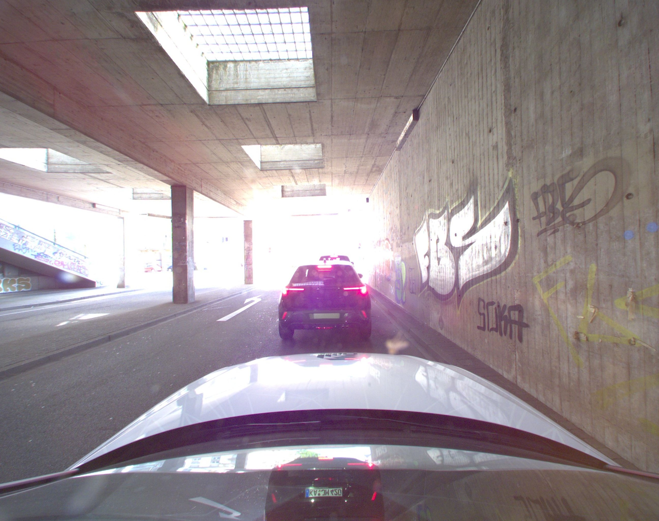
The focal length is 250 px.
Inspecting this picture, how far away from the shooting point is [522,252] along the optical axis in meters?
2.68

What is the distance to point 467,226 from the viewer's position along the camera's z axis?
3.73 meters

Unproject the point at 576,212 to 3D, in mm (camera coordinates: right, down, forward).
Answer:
(2038, -385, 2072)

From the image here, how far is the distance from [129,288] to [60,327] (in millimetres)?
11567

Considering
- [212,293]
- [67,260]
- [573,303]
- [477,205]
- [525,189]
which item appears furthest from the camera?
[67,260]

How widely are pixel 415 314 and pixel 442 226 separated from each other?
257 cm

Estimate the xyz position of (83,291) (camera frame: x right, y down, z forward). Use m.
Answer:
(-14.29, 1.81, 14.03)

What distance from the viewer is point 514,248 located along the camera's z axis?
2.78 metres

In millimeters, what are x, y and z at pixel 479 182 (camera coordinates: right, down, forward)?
(2010, -1046, 3405)

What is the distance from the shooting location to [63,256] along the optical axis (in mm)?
13707

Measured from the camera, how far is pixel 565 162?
216 centimetres

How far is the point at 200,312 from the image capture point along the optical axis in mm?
7452

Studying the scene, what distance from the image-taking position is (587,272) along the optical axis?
2.01 metres

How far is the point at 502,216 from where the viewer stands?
2.96 metres

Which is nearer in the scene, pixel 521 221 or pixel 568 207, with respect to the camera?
pixel 568 207

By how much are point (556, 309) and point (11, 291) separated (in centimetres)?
2175

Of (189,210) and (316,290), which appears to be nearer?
(316,290)

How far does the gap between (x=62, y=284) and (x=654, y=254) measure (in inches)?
924

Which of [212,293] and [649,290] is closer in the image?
[649,290]

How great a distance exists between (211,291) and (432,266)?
1040 cm

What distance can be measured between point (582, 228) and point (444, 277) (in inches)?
102

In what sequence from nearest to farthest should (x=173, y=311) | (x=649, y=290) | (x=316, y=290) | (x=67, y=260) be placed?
1. (x=649, y=290)
2. (x=316, y=290)
3. (x=173, y=311)
4. (x=67, y=260)

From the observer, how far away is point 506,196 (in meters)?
2.87
